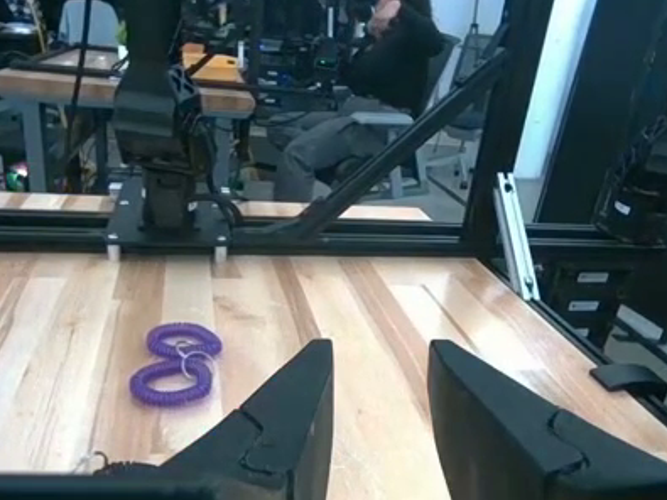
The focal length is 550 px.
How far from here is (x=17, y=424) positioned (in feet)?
1.071

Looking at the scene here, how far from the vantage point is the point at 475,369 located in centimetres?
9.0

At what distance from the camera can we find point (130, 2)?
47.2 cm

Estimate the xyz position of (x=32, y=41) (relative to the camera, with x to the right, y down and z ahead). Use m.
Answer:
(-1.881, -1.302, 3.450)

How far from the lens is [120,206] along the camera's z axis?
1.990ft

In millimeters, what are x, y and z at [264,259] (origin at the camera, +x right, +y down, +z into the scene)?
(-76, 11, 599)

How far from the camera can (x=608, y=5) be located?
2.852 m

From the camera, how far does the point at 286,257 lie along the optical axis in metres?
0.611

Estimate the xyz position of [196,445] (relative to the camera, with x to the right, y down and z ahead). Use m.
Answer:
(-0.016, 0.023, 0.064)

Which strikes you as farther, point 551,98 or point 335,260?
point 551,98

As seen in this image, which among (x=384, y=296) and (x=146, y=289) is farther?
(x=384, y=296)

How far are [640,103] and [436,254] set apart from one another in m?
2.458

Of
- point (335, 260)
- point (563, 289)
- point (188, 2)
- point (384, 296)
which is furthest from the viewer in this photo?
point (563, 289)

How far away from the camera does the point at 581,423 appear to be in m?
0.070

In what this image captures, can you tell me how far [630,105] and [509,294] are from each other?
7.994 feet

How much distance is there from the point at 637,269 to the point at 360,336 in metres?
0.469

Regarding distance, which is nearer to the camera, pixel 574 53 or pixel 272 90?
pixel 272 90

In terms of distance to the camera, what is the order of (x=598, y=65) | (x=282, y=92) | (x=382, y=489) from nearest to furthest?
(x=382, y=489), (x=282, y=92), (x=598, y=65)

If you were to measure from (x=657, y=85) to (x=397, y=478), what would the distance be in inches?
109.61

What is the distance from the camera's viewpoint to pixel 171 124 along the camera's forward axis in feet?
1.659

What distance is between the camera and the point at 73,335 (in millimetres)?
422

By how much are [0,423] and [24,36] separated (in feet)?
12.500

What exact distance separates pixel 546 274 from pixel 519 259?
0.121 meters
